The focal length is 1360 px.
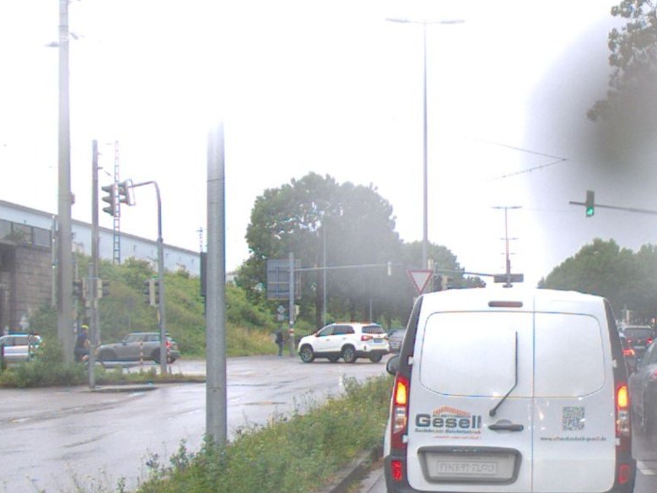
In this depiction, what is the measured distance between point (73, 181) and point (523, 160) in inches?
1448

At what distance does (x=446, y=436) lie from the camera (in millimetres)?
8795

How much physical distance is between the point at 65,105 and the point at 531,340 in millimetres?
36944

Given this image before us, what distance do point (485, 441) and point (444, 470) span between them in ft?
1.03

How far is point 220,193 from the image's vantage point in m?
11.4

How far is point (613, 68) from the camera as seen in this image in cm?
3823

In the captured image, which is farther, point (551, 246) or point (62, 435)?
point (62, 435)

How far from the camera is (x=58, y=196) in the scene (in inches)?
1732

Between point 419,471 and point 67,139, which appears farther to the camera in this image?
point 67,139

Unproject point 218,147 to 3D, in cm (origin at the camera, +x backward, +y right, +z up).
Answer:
(-1144, -89, 76)

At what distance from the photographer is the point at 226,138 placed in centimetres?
1159

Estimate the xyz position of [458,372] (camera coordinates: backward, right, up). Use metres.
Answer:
(-8.80, 0.84, -0.78)

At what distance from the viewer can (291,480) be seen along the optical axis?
33.1ft

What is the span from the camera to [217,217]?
11420 millimetres

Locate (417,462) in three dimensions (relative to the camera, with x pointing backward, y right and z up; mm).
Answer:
(-8821, 575, -1333)

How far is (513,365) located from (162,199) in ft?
124

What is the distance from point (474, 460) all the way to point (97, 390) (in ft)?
104

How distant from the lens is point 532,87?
350 inches

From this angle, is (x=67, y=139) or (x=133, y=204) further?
(x=133, y=204)

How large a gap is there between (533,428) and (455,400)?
539 mm

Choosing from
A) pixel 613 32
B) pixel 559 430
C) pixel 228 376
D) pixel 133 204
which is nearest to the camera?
pixel 559 430

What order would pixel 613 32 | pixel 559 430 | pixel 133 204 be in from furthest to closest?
pixel 133 204, pixel 613 32, pixel 559 430

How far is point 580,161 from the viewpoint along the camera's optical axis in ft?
28.7
